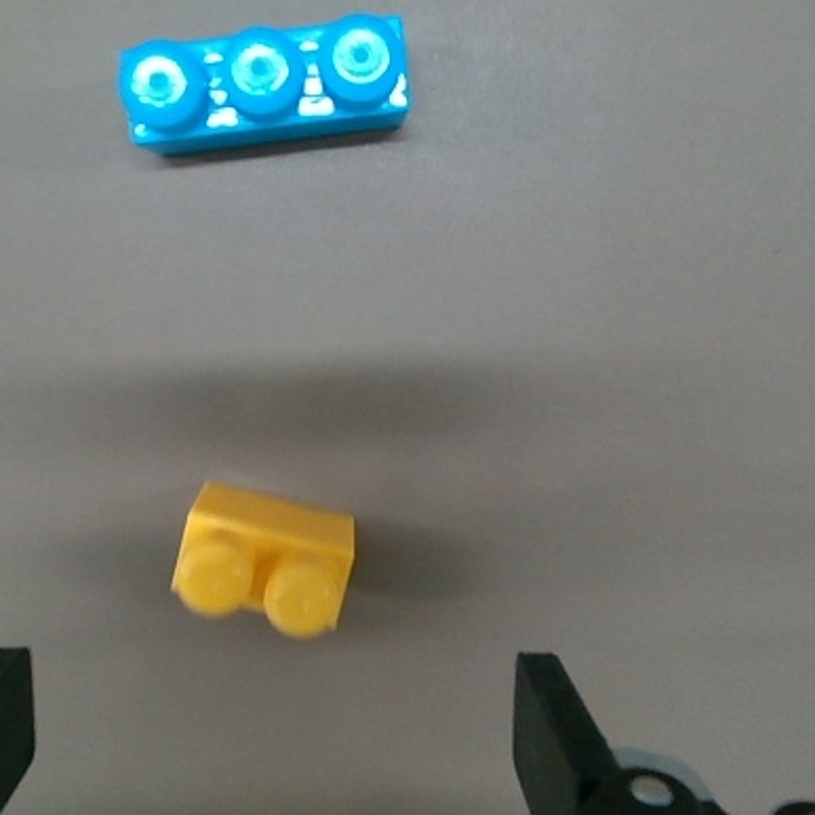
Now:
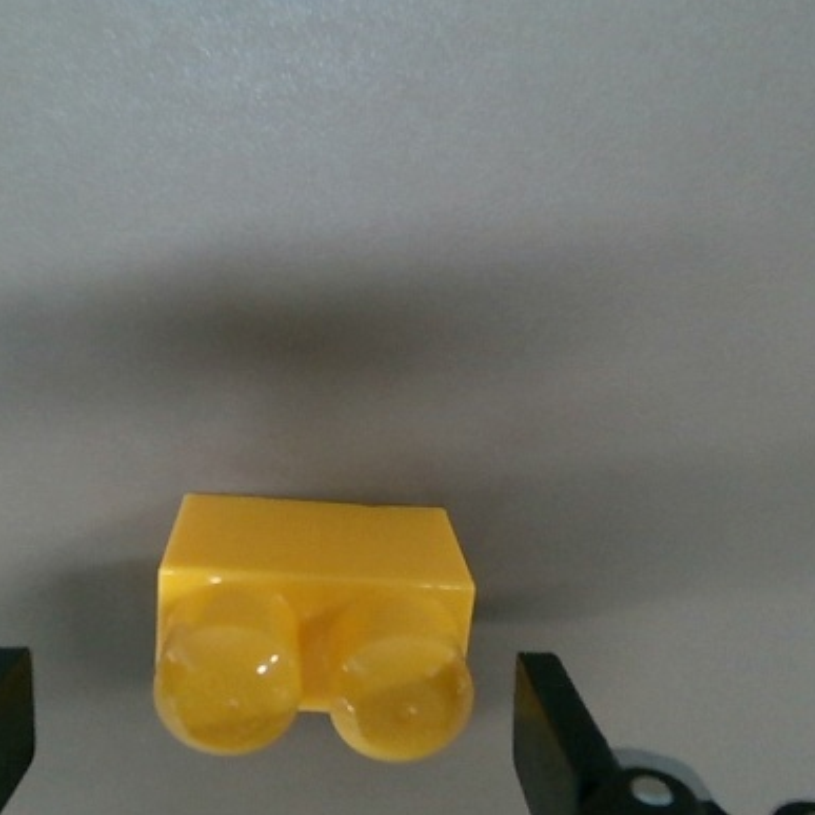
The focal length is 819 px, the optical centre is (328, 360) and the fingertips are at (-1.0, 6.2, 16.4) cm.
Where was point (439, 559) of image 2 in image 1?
[339, 536]
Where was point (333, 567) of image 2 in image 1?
[281, 531]
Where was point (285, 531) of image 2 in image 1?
[258, 509]
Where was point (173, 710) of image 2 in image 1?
[182, 584]
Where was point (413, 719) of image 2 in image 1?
[306, 610]
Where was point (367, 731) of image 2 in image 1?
[282, 613]
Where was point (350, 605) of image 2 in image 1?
[286, 551]
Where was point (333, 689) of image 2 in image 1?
[268, 589]
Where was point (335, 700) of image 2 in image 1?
[268, 595]
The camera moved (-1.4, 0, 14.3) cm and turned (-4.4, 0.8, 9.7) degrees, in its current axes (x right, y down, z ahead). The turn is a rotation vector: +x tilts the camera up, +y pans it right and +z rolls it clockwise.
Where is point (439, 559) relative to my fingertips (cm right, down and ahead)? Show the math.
Same point in image 1: (339, 536)
Lens distortion: small
With the camera's turn undone = (339, 536) rotated by (4.4, -0.8, -9.7) degrees = (351, 468)
Disparity in y = 468 − 559 = -91 px
Pixels from centre = 468 − 360 = 108 px
Depth = (focal length × move down − pixels from centre × move ahead) / disparity = (819 × 0 − 108 × 14.3) / (-91) = (0 − 1544.4) / (-91) = -1544.4 / (-91) = 17.0 cm
Right of the camera = (x − centre x) × depth / focal length = (439 − 328) × 17.0 / 819 = 2.3 cm
Down from the camera = (y − centre y) × depth / focal length = (559 − 360) × 17.0 / 819 = 4.1 cm
From the fingertips = (right, down, depth) − fingertips = (2.3, 4.1, 17.0) − (-1.0, 6.2, 16.4) = (3.3, -2.1, 0.6) cm
Between the fingers? no
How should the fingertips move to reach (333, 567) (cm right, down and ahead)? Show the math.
Same point in image 1: (281, 531)
Lens distortion: small
With the camera's turn undone = (281, 531) rotated by (4.4, -0.8, -9.7) degrees = (294, 473)
Disparity in y = 473 − 567 = -94 px
Pixels from centre = 473 − 360 = 113 px
Depth = (focal length × move down − pixels from centre × move ahead) / disparity = (819 × 0 − 113 × 14.3) / (-94) = (0 − 1615.9) / (-94) = -1615.9 / (-94) = 17.2 cm
Right of the camera = (x − centre x) × depth / focal length = (333 − 328) × 17.2 / 819 = 0.1 cm
Down from the camera = (y − centre y) × depth / focal length = (567 − 360) × 17.2 / 819 = 4.3 cm
From the fingertips = (right, down, depth) − fingertips = (0.1, 4.3, 17.2) − (-1.0, 6.2, 16.4) = (1.1, -1.9, 0.8) cm
Between the fingers? maybe
